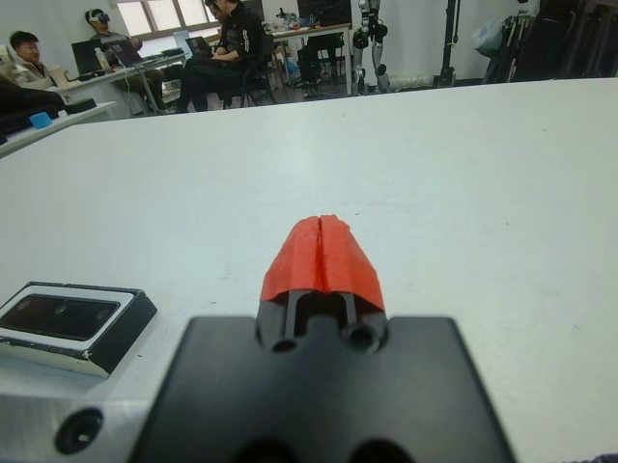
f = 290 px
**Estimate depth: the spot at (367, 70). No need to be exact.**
I'd say 2.8 m.

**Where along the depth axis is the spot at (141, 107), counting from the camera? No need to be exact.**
The spot at (141, 107) sits about 2.9 m away.

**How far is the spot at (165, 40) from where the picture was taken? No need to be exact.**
Around 3.2 m.

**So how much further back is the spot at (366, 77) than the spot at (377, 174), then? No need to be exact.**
Something like 2.5 m.

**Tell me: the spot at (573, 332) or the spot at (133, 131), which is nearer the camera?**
The spot at (573, 332).

